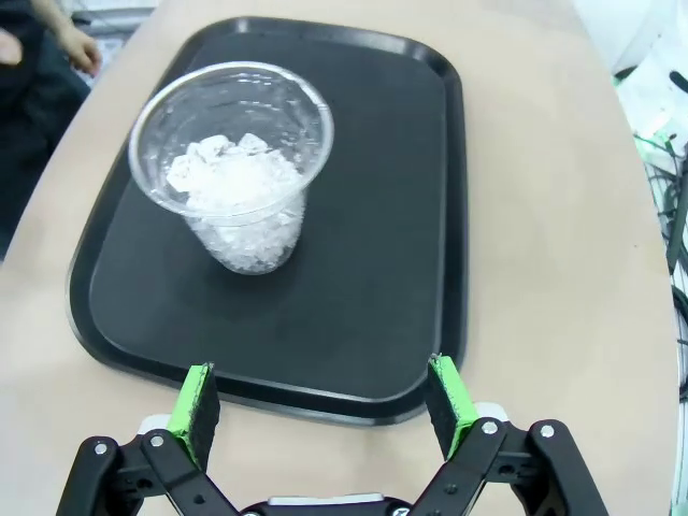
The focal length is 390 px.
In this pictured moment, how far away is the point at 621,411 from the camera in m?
0.230

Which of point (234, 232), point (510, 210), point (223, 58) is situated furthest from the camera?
point (223, 58)

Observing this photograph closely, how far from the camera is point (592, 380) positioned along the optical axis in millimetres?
238

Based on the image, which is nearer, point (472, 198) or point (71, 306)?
point (71, 306)

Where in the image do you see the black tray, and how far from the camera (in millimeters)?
[409,215], 266 millimeters

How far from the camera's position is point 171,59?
0.298 metres

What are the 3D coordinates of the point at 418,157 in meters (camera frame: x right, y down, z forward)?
(0.057, -0.081, 0.287)

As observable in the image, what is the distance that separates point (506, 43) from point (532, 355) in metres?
0.351

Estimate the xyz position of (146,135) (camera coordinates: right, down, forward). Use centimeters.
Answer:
(-8.6, -5.6, 15.0)

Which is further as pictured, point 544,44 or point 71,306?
point 544,44

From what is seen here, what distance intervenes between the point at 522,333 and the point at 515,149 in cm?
16.3

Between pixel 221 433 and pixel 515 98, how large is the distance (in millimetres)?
380

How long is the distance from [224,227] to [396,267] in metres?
0.121

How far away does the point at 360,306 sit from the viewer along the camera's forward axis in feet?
0.779

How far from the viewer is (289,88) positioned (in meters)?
0.166

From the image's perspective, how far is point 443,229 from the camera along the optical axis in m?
0.265

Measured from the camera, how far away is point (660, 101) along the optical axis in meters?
0.481

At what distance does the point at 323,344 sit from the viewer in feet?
0.742
